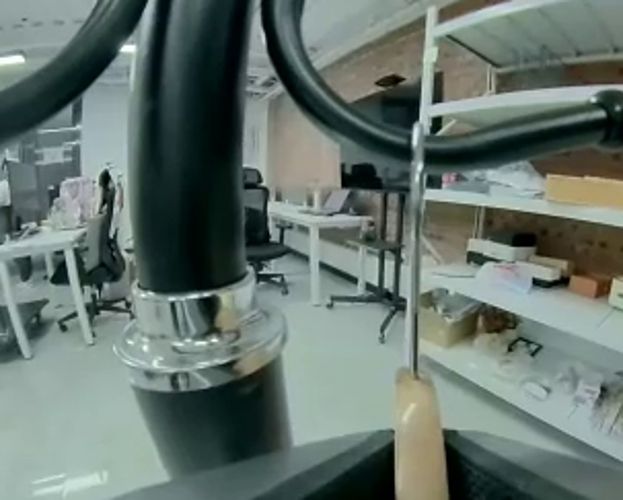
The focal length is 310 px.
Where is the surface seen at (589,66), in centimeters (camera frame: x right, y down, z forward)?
(137.3, -105.8, 110.8)

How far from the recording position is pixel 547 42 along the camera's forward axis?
1123 millimetres

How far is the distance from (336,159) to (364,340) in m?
2.210

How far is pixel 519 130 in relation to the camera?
0.244 ft

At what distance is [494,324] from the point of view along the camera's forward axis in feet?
4.903

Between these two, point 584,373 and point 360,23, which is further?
point 360,23

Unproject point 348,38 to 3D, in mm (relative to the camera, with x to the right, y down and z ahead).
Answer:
(281, -2346, 3152)

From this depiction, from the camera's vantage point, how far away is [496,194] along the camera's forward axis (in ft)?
3.662

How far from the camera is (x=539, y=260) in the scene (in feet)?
4.326

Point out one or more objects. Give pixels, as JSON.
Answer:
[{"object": "pole", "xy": [202, 194]}]

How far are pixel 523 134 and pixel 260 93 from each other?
5962 mm

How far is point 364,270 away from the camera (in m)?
2.901

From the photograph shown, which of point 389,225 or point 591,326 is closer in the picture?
point 591,326

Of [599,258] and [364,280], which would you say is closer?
[599,258]

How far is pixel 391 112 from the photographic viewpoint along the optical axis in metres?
1.996

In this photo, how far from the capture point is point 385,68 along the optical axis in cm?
266.3

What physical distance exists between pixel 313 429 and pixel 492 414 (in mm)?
862

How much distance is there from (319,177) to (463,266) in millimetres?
2607
